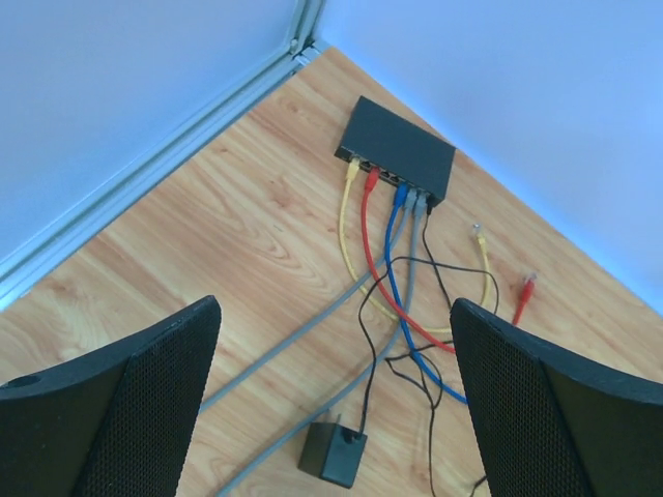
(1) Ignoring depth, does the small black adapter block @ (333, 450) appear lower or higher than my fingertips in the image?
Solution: Lower.
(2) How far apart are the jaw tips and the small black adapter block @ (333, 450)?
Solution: Roughly 22.3cm.
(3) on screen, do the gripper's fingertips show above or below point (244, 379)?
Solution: Above.
